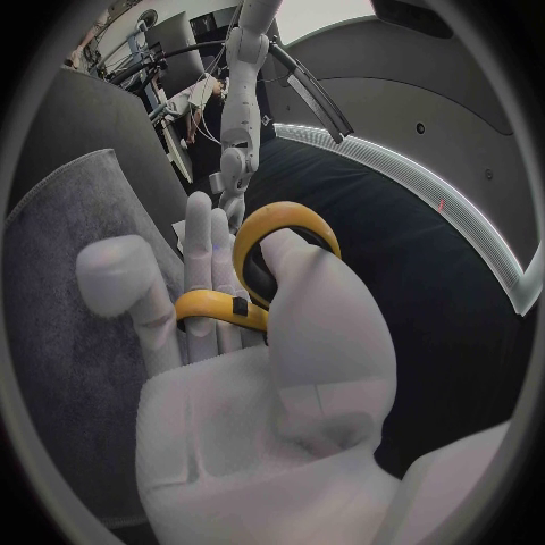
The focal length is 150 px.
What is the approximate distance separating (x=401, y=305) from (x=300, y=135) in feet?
7.39

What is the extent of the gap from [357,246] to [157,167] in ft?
3.75

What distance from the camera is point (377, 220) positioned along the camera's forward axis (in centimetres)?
100.7

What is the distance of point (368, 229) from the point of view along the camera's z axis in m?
1.00

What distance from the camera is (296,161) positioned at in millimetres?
1748

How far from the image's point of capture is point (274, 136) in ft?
7.81

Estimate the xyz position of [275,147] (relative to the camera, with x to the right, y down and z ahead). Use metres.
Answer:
(0.105, -1.627, 2.177)

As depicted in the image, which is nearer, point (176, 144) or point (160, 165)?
point (160, 165)

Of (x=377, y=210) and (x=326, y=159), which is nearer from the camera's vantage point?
(x=377, y=210)

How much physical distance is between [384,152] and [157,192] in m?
1.77

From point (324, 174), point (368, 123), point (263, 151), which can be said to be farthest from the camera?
point (263, 151)

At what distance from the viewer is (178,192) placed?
0.48 metres

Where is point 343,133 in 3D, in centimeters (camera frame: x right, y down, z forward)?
(34.4, -51.2, 54.7)

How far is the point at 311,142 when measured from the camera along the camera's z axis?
1.88m

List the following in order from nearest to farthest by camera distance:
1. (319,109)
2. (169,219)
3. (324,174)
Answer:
(169,219) → (319,109) → (324,174)

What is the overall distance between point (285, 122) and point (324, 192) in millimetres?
1527

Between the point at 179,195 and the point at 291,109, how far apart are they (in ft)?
7.32

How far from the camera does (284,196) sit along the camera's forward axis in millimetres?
1444

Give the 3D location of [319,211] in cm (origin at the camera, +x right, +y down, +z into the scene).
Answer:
(43.6, -41.3, 123.3)

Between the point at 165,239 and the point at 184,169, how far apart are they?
1.42m

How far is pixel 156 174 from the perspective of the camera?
30.9 cm

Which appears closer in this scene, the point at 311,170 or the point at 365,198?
the point at 365,198

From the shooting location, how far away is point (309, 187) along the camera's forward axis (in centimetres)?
142.9
